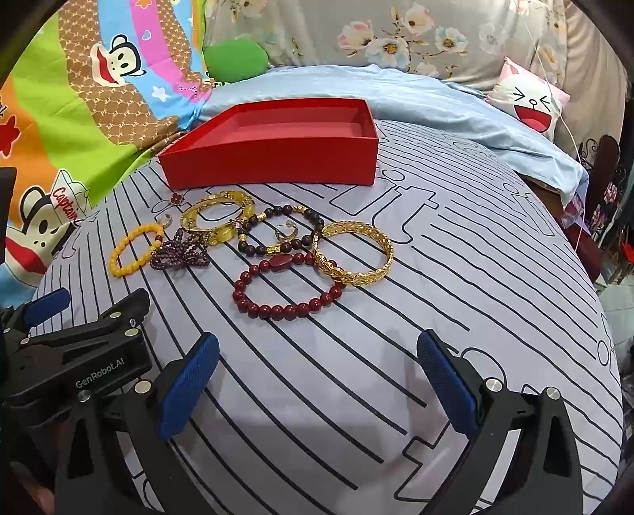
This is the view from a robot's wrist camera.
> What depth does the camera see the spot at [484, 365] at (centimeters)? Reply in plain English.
The spot at [484, 365] appears at a camera distance of 11.2 cm.
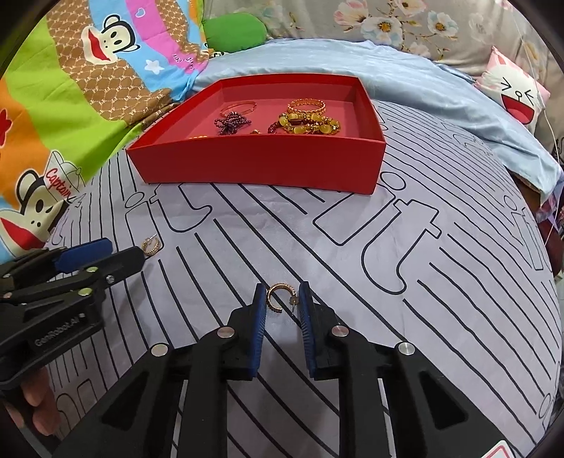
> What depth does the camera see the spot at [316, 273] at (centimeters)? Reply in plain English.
The spot at [316, 273] appears at a camera distance of 13.4 cm.
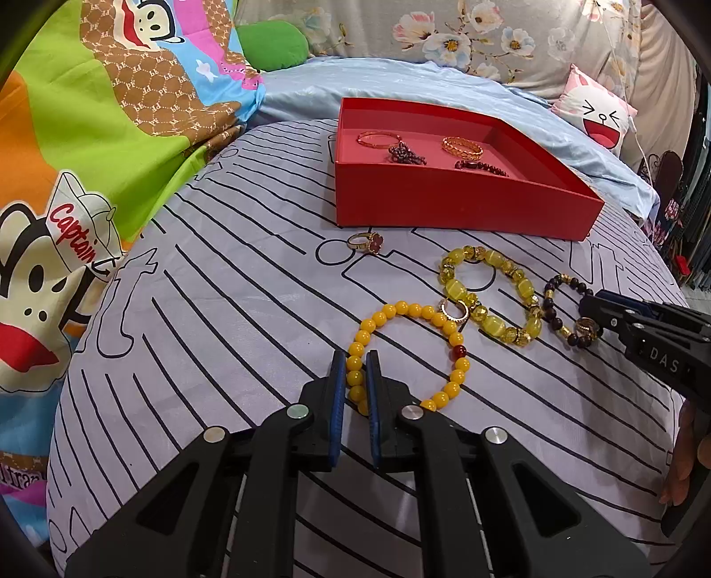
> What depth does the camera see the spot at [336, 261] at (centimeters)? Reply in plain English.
The spot at [336, 261] appears at a camera distance of 16.9 cm.
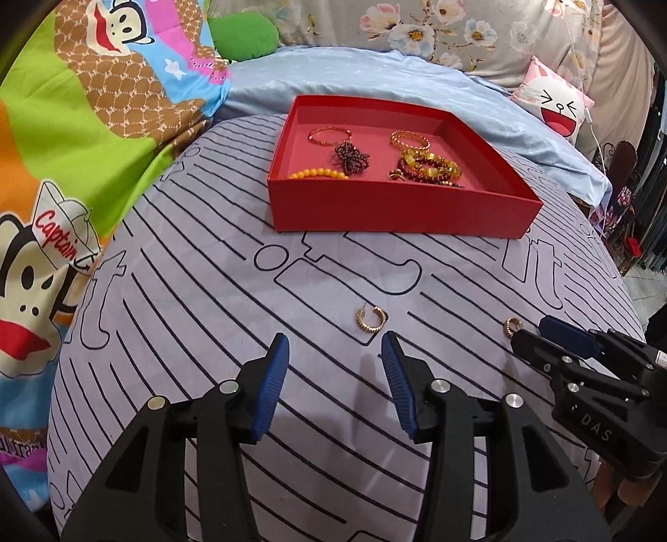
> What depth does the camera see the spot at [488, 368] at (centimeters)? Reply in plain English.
The spot at [488, 368] appears at a camera distance of 13.8 cm.
